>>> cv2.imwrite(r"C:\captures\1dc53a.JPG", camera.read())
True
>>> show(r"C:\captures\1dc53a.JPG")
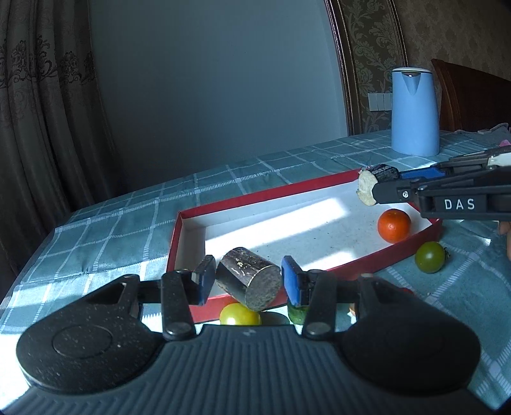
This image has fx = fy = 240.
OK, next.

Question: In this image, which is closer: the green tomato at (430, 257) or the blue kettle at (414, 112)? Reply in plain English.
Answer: That would be the green tomato.

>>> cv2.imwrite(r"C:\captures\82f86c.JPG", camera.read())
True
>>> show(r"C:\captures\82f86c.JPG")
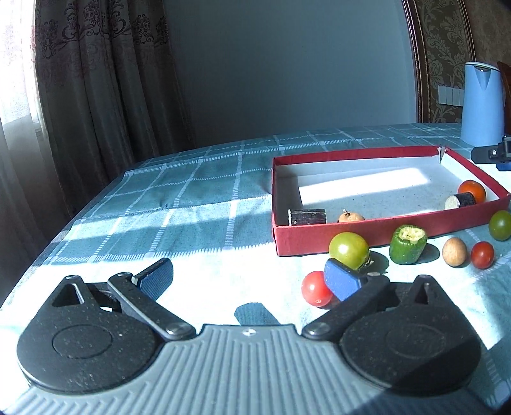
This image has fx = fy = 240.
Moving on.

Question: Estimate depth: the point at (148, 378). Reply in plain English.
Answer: Approximately 3.9 cm.

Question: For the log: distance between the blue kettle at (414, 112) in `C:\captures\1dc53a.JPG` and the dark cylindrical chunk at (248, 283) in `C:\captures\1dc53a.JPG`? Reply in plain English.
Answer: It's about 59.3 cm.

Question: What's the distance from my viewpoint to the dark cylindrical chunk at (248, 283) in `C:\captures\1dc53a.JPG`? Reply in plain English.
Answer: Looks like 13.0 cm.

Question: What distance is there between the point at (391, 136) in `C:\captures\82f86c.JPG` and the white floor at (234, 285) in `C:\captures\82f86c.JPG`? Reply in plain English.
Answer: Around 53.2 cm, point to point.

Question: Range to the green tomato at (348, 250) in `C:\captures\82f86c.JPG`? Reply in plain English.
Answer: I'd estimate 16.7 cm.

